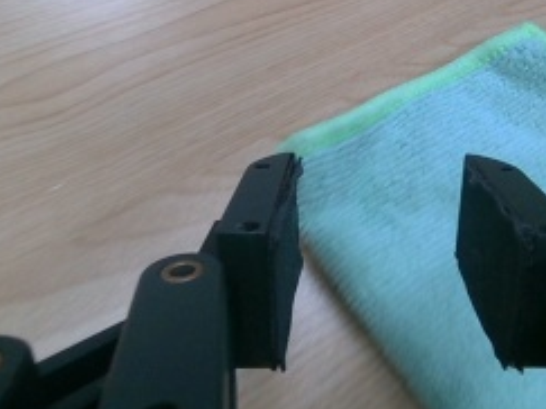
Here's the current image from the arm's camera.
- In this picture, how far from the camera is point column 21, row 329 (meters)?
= 0.131
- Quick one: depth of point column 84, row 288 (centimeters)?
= 13.6
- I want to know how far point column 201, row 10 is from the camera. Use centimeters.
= 18.2
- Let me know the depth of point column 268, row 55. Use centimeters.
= 17.5
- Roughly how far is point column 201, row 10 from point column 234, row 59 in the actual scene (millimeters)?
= 26
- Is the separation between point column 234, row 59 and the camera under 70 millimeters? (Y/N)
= N
